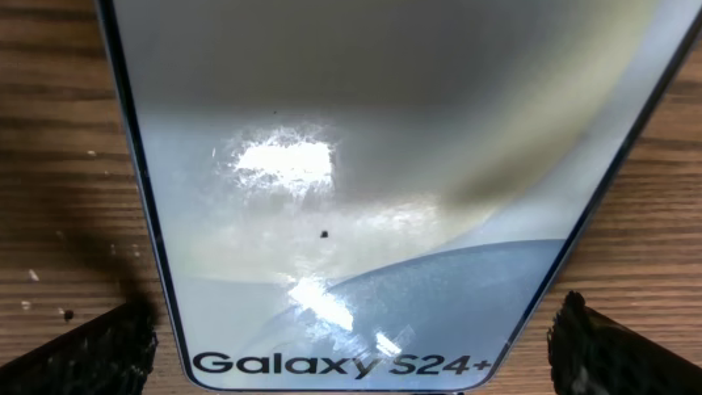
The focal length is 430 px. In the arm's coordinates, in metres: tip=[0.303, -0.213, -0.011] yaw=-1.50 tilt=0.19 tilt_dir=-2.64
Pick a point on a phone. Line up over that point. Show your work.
Phone: at (390, 91)
Going straight down, the gripper lands at: (353, 323)
Offset right in the image ≈ 0.005 m
Offset up in the image ≈ 0.056 m
Image right, in the arm's axes = (cos(yaw), sin(yaw)) = (cos(-1.50), sin(-1.50)) = (0.071, -0.997)
Image up, in the arm's axes = (-sin(yaw), cos(yaw)) = (0.997, 0.071)
Move = offset right × image right + offset up × image up = 0.005 × (0.071, -0.997) + 0.056 × (0.997, 0.071) = (0.056, -0.001) m
Target = tip + move = (0.303, -0.213) + (0.056, -0.001) = (0.359, -0.214) m
Length of the move = √(0.056² + (-0.001)²) = 0.056 m
Lined up already (within 0.02 m)? 0.056 ≥ 0.02, so no
